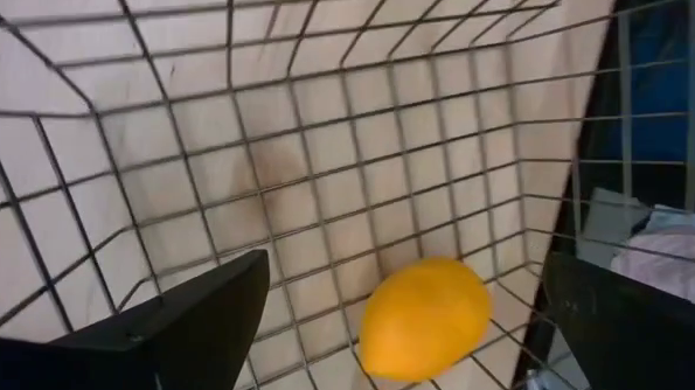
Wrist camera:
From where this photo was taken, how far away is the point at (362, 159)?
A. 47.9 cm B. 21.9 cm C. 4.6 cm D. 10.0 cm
B. 21.9 cm
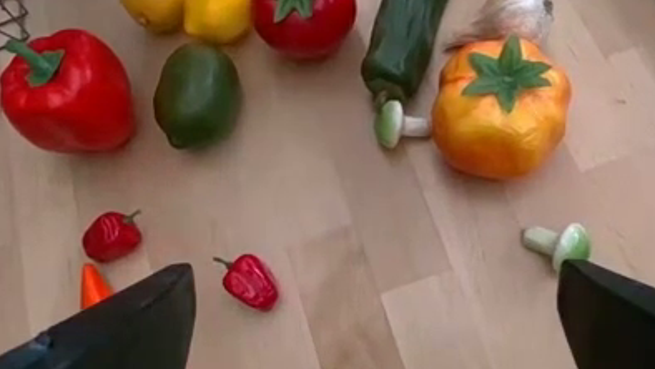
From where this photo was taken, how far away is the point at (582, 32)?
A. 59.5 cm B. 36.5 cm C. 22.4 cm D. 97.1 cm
B. 36.5 cm
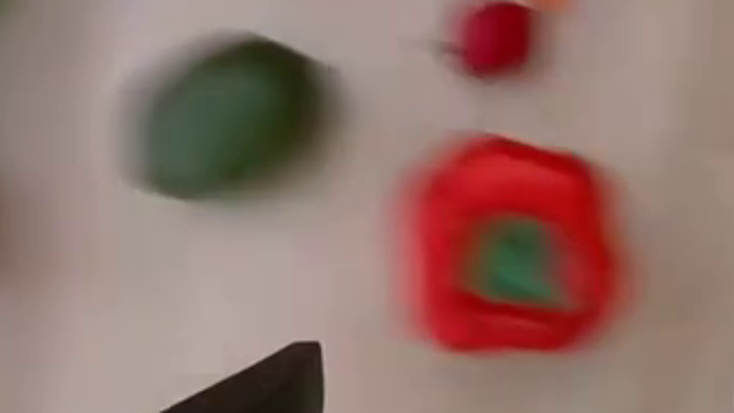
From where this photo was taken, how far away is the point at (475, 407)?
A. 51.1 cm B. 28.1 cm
B. 28.1 cm
